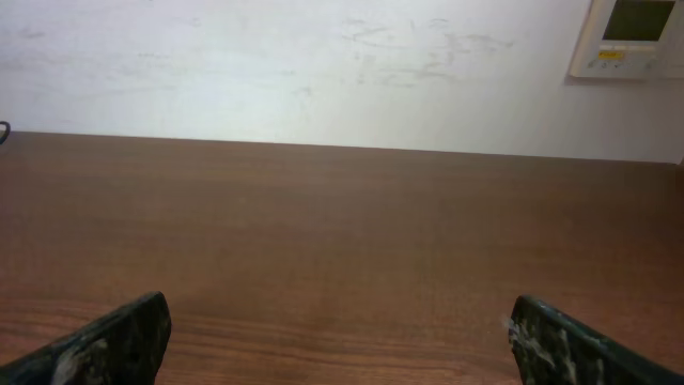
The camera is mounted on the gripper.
### Determine whether pixel <350, 36> is positioned at a distance of less than 120 cm from the camera.
Yes

### Guess how far pixel <484, 159> is from the lens. (Unit: centimeters) No need to be exact. Just the number.
60

### Could you estimate how far pixel <297, 349> is from the camera, in centimeters? No need to be exact. Just the number.
27

### Which has the lower depth value, pixel <260, 251> or pixel <208, 49>?
pixel <260, 251>

### Say the depth of pixel <28, 58>. (Unit: centimeters) No need to be exact. Just the number.
58

### Estimate the distance from the camera to pixel <330, 105>. (Unit: centimeters) No need to be exact. Just the number.
59

### How long would a straight line from pixel <330, 105> to pixel <208, 49> be, in centimeters? No need to be exact. Just the number.
22

